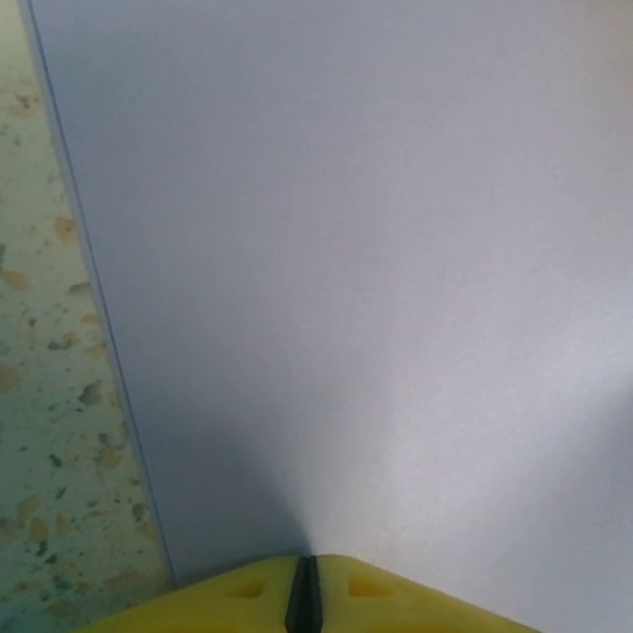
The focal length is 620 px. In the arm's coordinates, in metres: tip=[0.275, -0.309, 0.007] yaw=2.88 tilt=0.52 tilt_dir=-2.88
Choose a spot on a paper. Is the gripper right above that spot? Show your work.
Paper: pixel (377, 211)
Going straight down, the gripper lands at: (302, 586)
Offset right in the picture ≈ 0.011 m
Offset up in the picture ≈ 0.056 m
Picture right, in the arm's axes = (cos(yaw), sin(yaw)) = (cos(2.88), sin(2.88)) = (-0.966, 0.259)
Picture up, in the arm's axes = (-sin(yaw), cos(yaw)) = (-0.259, -0.966)
Move = offset right × picture right + offset up × picture up = 0.011 × (-0.966, 0.259) + 0.056 × (-0.259, -0.966) = (-0.025, -0.051) m
Target = tip + move = (0.275, -0.309) + (-0.025, -0.051) = (0.250, -0.360) m
Length of the move = √((-0.025)² + (-0.051)²) = 0.057 m
Lined up (within 0.02 m)? 0.057 ≥ 0.02, so no
